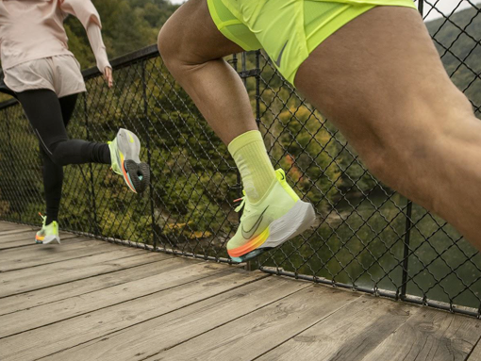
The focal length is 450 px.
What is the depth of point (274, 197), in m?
1.227
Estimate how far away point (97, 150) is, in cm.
208.4
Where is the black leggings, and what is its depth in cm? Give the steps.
Location: (58, 141)
Edge pixels: (45, 90), (57, 220)
Size in the image = sqrt((57 - 45)^2 + (220 - 90)^2) = 131 px
True size: about 67.0 cm
Depth = focal length * true size / size in the image = 450 * 67.0 / 131 = 230.2 cm
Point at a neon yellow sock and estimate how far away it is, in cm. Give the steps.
Location: (253, 164)
Edge pixels: (244, 133), (260, 198)
Size in the image = sqrt((260 - 244)^2 + (198 - 133)^2) = 67 px
True size: about 18.3 cm
Depth = focal length * true size / size in the image = 450 * 18.3 / 67 = 122.9 cm
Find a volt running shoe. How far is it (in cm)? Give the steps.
Location: (270, 221)
Edge pixels: (230, 255), (297, 196)
Size in the image = sqrt((297 - 230)^2 + (255 - 196)^2) = 89 px
True size: about 24.5 cm
Depth = focal length * true size / size in the image = 450 * 24.5 / 89 = 123.9 cm
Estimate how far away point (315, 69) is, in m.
0.785
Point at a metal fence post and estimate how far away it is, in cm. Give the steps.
Location: (148, 147)
Edge pixels: (142, 60), (156, 247)
Size in the image = sqrt((156 - 142)^2 + (247 - 60)^2) = 188 px
True size: about 107.3 cm
Depth = focal length * true size / size in the image = 450 * 107.3 / 188 = 256.8 cm
